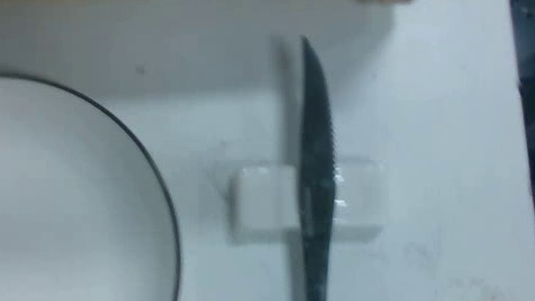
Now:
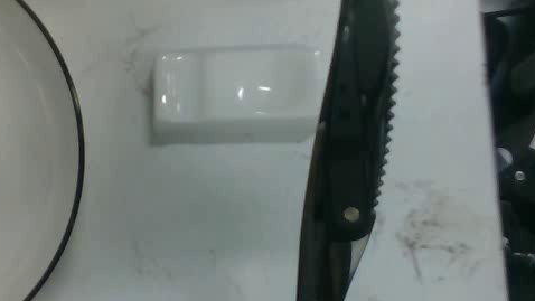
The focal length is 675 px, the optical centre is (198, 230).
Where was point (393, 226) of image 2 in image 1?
out of view
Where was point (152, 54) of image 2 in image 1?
[233, 165]
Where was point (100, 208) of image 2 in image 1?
out of view
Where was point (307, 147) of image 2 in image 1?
[372, 246]
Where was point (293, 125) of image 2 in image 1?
[361, 230]
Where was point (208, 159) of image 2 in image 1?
[283, 257]
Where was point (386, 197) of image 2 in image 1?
[444, 292]
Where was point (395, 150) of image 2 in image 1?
[452, 250]
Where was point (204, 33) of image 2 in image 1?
[278, 144]
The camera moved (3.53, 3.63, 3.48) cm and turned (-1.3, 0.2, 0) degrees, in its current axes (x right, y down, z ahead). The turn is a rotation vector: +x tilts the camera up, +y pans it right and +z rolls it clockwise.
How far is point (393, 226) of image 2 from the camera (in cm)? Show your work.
Same point in image 1: out of view, so can't triangulate
Depth by eye ≈ 28.9 cm
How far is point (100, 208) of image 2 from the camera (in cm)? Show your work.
Same point in image 1: out of view, so can't triangulate
Depth by eye ≈ 29.2 cm
